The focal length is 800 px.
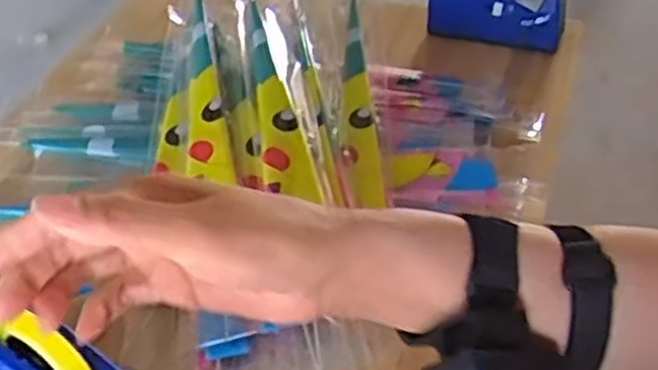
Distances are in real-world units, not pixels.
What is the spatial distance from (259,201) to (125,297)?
0.109 metres

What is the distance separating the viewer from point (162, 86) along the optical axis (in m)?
1.194

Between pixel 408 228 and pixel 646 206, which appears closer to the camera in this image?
pixel 408 228

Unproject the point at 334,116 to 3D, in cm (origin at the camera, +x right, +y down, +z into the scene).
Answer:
(0.8, -9.6, 111.2)

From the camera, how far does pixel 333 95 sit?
1.130 m

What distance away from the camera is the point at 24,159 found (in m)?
1.073

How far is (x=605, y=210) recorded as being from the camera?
169.0cm

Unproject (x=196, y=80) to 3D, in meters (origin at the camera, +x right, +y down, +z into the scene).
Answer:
(-0.181, -0.142, 1.095)

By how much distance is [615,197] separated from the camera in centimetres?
168.0

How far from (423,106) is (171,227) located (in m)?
0.824

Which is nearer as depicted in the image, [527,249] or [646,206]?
[527,249]

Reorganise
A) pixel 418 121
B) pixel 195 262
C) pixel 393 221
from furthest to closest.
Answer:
1. pixel 418 121
2. pixel 393 221
3. pixel 195 262

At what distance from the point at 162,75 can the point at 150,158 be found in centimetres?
19.2

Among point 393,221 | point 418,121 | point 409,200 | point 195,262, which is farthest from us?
point 418,121

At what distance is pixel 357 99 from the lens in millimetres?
1098

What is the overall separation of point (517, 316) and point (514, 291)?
0.012 meters

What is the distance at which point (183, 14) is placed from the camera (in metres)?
1.264

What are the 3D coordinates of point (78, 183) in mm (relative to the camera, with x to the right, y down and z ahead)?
(-326, -2, 1048)

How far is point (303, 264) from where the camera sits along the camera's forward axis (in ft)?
1.111

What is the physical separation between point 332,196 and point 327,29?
380 mm

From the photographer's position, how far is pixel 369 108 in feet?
3.573

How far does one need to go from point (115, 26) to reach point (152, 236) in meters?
1.176

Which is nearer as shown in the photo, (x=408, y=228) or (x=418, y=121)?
(x=408, y=228)
